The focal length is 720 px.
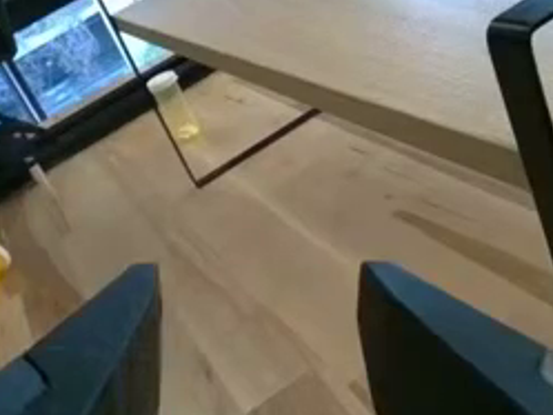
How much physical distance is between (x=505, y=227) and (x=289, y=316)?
4.69 inches

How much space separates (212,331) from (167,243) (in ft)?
0.38

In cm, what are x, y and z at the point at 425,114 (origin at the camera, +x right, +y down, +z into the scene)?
(3.8, -2.5, 19.3)

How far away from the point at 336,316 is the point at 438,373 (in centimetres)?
29.5

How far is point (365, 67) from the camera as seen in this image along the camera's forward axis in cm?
23.5

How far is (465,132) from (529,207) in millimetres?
224

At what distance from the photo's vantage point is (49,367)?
0.231 feet

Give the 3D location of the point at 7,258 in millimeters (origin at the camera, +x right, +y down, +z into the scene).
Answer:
(-216, 41, 562)

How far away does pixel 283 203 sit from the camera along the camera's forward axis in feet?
1.59

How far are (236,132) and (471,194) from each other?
251 millimetres

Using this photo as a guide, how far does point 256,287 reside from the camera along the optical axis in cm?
41.8

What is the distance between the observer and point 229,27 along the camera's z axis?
0.34 metres

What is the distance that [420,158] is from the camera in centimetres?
46.3

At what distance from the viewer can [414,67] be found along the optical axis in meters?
0.22

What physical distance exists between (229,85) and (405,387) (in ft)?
2.11

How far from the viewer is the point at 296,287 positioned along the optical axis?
1.330 feet

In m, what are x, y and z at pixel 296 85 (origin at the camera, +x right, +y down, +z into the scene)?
(0.006, -0.043, 0.255)

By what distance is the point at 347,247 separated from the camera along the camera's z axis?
0.42 meters
